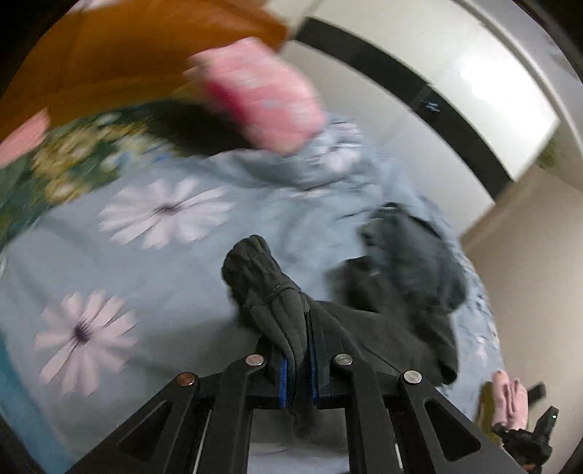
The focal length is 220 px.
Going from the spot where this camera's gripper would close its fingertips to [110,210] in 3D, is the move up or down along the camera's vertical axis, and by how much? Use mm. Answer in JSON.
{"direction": "up", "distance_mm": 114}

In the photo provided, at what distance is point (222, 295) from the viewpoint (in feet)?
1.073

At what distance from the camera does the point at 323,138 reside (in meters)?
0.543

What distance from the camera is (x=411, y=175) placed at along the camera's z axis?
1.453 metres

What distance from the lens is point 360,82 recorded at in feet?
3.831

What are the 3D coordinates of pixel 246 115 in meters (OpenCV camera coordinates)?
(-0.110, -0.322, 0.432)

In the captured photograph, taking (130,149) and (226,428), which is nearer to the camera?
(226,428)

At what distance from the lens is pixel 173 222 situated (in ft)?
1.170

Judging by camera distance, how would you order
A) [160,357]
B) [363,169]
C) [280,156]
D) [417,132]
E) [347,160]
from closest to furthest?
[160,357]
[280,156]
[347,160]
[363,169]
[417,132]

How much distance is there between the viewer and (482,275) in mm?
2050

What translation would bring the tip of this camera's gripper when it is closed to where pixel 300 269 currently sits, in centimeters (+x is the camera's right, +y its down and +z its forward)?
(1.0, -1.0, 28.0)

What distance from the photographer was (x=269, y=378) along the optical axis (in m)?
0.073

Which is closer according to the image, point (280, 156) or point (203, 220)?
point (203, 220)

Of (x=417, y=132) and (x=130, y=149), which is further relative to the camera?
(x=417, y=132)

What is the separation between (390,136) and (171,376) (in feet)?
5.664

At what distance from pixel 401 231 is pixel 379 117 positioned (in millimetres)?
1258

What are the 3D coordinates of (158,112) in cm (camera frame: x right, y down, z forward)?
(-48.8, -51.3, 56.9)

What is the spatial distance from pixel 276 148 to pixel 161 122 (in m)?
0.444

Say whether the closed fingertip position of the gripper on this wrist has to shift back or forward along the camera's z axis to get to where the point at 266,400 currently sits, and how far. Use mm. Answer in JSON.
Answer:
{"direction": "back", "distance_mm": 66}

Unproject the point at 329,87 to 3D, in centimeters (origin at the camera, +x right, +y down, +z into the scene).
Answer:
(24.7, -120.4, 125.9)

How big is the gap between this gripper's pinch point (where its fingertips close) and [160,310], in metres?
0.226

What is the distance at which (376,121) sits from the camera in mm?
1313

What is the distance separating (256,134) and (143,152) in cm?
31.5

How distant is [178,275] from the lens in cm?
30.6

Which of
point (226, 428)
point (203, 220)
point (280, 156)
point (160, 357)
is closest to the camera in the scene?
point (226, 428)

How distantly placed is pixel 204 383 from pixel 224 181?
1.573ft

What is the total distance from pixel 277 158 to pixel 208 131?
0.317 metres
